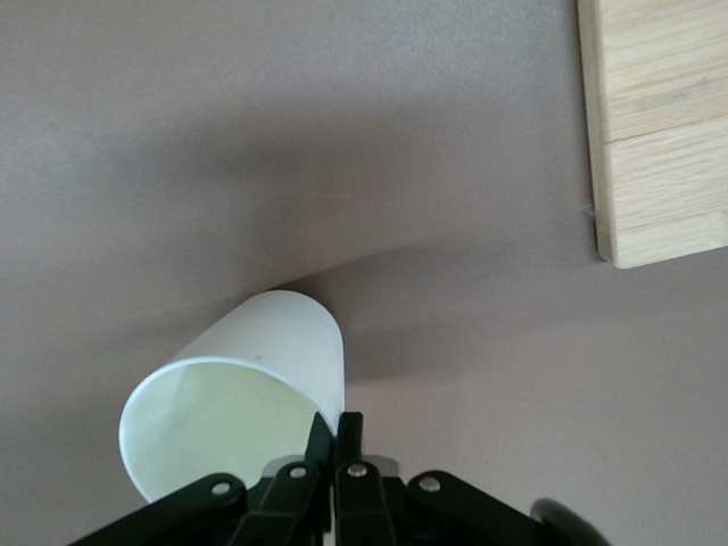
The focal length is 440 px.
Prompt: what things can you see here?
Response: a white cup, the corner of a light wooden board or block, and a black gripper on a plain greyish surface.

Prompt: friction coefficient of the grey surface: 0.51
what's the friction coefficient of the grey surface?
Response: 0.51

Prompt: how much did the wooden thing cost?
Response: can't tell from the photo

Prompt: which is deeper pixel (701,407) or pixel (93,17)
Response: pixel (701,407)

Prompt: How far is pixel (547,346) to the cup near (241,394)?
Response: 15.0 cm

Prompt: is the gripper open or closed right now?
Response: looks closed, or very nearly

